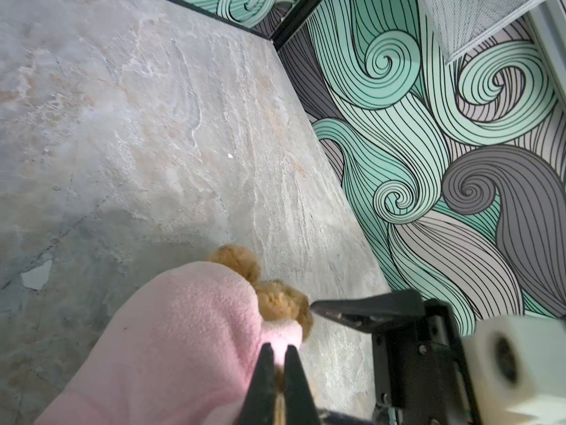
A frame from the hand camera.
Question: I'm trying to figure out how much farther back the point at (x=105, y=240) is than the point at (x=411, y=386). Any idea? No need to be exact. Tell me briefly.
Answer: Just about 3 cm.

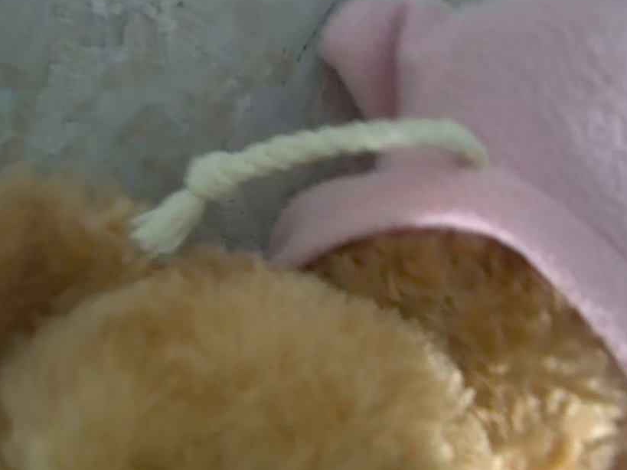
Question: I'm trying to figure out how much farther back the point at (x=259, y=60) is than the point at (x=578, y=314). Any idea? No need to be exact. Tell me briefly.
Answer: Just about 3 cm.

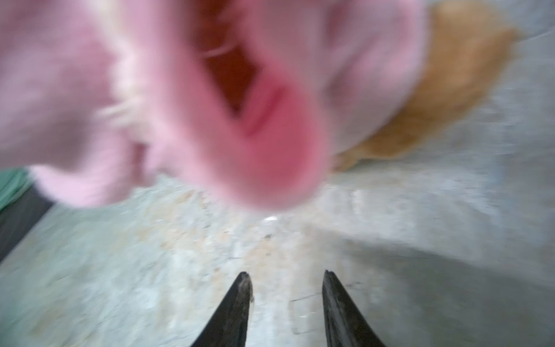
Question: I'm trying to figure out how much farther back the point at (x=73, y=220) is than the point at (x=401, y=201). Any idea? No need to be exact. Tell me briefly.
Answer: Just about 26 cm.

